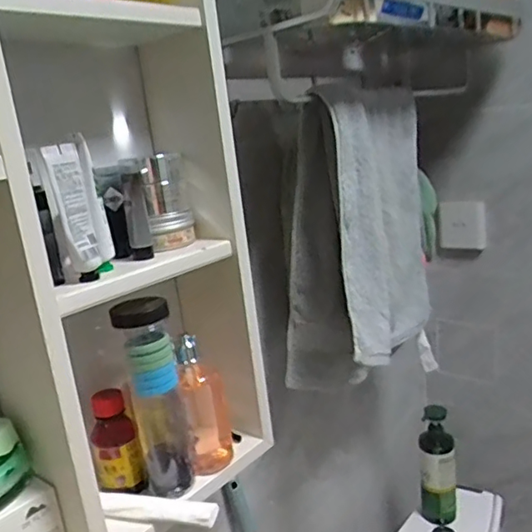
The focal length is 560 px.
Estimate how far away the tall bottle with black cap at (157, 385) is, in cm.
53.0
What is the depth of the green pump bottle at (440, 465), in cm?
96.1
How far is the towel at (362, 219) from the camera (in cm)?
74.3
